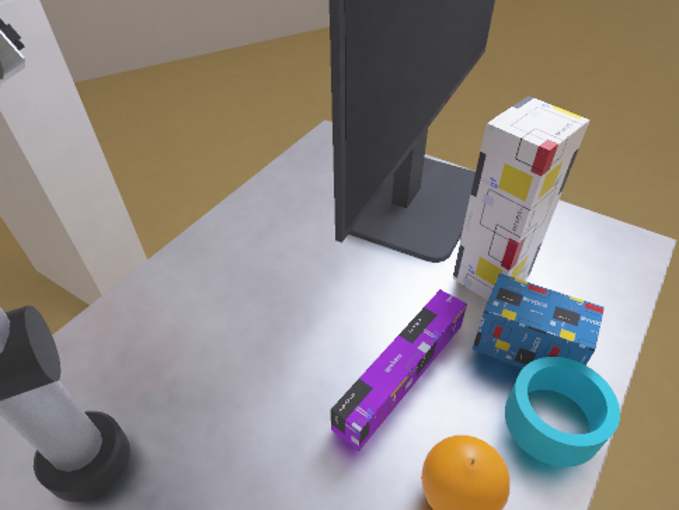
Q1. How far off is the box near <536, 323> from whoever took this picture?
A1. 53.5 centimetres

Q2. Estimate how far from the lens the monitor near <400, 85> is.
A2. 54.2 centimetres

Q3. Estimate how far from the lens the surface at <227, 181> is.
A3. 237.0 centimetres

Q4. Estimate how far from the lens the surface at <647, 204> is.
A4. 221.6 centimetres

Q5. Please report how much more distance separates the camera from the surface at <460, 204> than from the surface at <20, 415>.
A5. 38.3 centimetres

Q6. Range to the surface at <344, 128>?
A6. 45.1 centimetres

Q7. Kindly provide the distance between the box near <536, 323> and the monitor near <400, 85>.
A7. 28.7 centimetres

